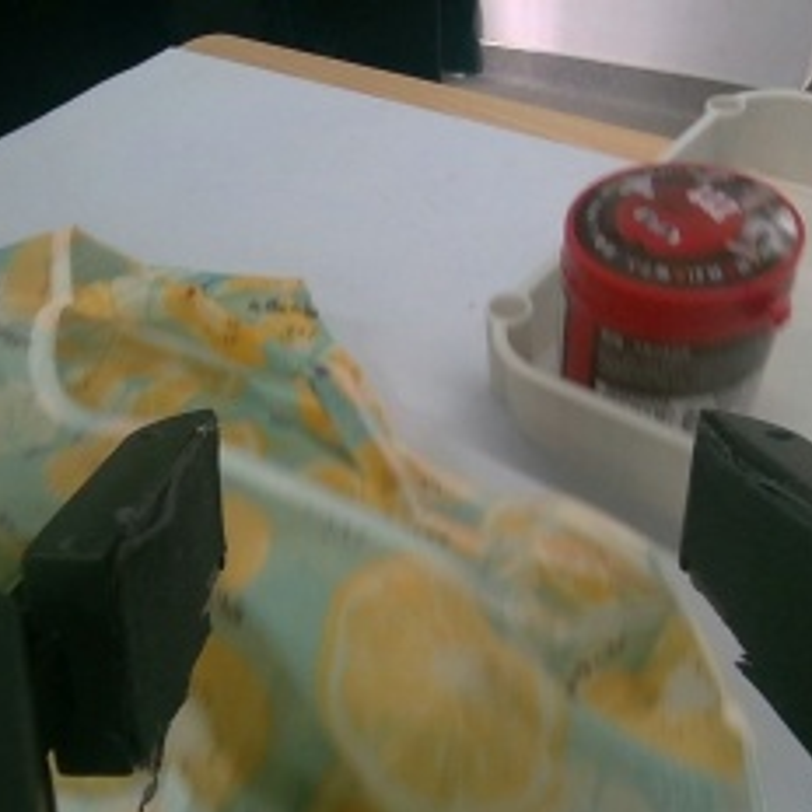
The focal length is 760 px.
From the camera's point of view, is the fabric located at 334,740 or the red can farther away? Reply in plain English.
Between the red can and the fabric located at 334,740, the greater distance from the camera belongs to the red can.

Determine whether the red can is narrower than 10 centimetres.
yes

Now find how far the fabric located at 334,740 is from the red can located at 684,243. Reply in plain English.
A string stretched from the red can located at 684,243 to the fabric located at 334,740 would measure 15.4 centimetres.

